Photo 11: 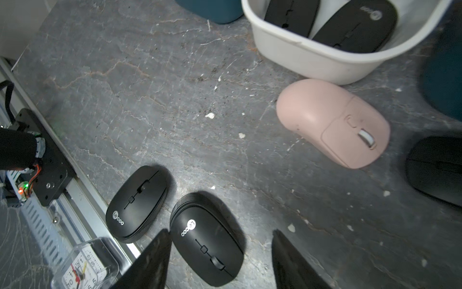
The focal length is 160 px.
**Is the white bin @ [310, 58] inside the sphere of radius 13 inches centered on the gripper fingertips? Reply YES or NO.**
YES.

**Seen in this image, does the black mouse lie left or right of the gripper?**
Left.

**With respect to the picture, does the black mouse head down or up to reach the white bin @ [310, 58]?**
Up.

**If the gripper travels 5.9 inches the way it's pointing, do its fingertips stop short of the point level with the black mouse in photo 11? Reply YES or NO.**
NO.

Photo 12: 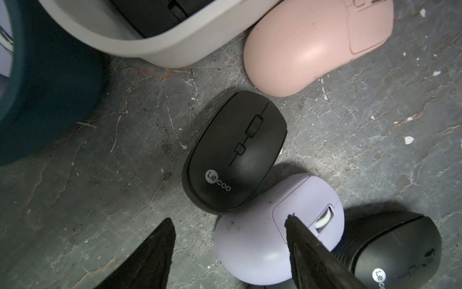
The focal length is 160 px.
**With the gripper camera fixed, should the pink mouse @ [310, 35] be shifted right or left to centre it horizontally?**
Left.

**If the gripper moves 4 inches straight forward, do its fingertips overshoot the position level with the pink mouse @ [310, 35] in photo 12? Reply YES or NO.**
YES.

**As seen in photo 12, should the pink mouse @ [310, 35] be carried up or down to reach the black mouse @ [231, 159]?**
Down.

